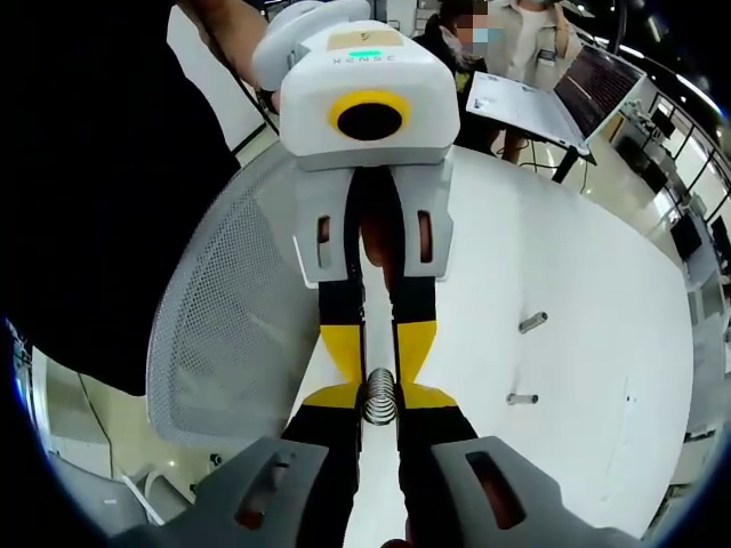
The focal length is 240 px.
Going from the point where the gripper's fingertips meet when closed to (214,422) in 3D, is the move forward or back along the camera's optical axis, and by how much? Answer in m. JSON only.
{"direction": "forward", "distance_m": 0.052}

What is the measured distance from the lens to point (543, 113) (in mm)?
341

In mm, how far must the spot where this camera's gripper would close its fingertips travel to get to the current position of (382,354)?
173

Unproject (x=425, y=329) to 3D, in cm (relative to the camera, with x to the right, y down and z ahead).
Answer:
(2.5, 2.5, 11.9)

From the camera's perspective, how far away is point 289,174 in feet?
0.93

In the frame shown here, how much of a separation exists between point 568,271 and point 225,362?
55.9 centimetres

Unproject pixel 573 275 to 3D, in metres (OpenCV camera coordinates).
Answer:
(0.365, -0.006, 0.337)

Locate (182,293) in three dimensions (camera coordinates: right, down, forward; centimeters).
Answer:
(-18.6, 1.4, 17.7)

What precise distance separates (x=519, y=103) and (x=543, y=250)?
1.122ft

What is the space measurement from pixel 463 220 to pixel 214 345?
0.41 metres

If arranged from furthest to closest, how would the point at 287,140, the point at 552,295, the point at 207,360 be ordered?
the point at 552,295
the point at 207,360
the point at 287,140

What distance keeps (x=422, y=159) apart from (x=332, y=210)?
2.02 inches

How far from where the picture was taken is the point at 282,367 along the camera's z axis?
0.33m

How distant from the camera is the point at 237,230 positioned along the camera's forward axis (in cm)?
24.2

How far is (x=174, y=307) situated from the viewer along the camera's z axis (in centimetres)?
16.7

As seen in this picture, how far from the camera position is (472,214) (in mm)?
392

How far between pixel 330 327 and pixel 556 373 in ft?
1.15

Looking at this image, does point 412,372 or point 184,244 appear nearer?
point 412,372

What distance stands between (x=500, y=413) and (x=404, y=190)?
11.87 inches

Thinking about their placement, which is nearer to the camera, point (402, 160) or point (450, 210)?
point (402, 160)

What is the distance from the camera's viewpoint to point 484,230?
377 millimetres

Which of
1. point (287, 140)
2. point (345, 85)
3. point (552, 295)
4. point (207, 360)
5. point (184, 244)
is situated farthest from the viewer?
point (552, 295)

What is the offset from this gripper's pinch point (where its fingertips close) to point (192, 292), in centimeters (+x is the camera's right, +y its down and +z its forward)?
(-18.7, -4.8, 6.6)

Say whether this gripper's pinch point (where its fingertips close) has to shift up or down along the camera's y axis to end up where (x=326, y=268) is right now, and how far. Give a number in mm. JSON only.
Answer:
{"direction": "up", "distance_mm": 67}

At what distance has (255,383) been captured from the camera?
0.884ft

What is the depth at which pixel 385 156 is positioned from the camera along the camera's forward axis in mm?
101

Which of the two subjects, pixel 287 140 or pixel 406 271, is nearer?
pixel 287 140
